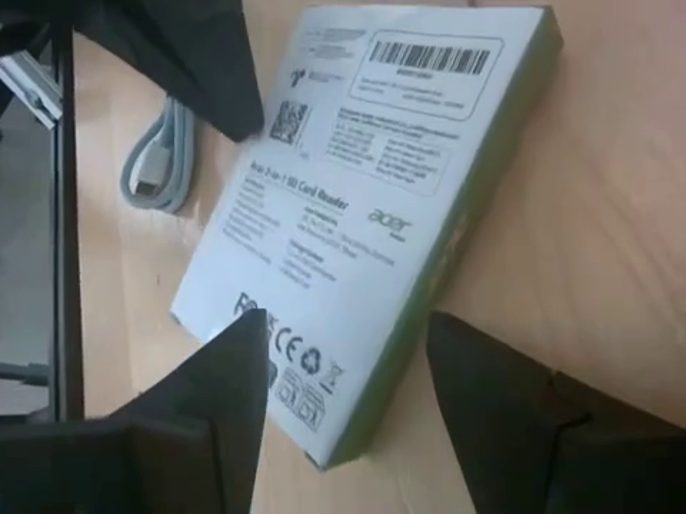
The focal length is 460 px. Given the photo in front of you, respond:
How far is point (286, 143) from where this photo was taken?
14.3cm

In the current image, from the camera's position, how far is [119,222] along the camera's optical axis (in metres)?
0.236

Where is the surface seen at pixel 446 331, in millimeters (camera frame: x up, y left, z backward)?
(-15, -21, -96)

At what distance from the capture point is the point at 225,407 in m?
0.061

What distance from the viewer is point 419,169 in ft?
0.372

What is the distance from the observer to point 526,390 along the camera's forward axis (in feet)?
0.233

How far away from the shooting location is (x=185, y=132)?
199 millimetres

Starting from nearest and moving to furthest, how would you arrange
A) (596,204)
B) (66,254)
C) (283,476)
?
1. (596,204)
2. (283,476)
3. (66,254)

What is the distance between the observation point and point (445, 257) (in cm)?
11.3

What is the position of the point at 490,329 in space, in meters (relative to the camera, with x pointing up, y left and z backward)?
(-0.017, -0.034, -0.110)

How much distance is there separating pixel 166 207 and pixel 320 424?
5.05 inches

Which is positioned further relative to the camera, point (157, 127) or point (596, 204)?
point (157, 127)

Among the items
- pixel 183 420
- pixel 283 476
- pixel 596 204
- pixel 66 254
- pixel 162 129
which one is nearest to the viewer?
pixel 183 420

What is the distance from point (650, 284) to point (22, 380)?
0.976 m

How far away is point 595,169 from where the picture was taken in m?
0.103

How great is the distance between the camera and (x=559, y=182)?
10.7cm

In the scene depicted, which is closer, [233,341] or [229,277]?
[233,341]

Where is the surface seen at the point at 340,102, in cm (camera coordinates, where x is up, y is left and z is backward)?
(4.4, 0.1, -13.3)

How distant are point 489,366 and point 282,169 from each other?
0.088m

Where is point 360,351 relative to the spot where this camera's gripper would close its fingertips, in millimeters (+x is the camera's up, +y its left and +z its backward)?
(-4, 2, -3)

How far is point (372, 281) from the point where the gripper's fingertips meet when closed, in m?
0.014

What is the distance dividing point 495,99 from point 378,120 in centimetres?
3.1

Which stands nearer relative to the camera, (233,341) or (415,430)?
(233,341)

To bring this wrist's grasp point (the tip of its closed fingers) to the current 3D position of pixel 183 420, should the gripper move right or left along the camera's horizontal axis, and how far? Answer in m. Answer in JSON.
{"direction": "left", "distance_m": 0.025}

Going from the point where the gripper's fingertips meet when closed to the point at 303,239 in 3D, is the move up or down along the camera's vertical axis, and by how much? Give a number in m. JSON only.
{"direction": "up", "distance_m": 0.024}

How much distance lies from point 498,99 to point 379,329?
0.192ft

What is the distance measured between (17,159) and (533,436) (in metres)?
2.715
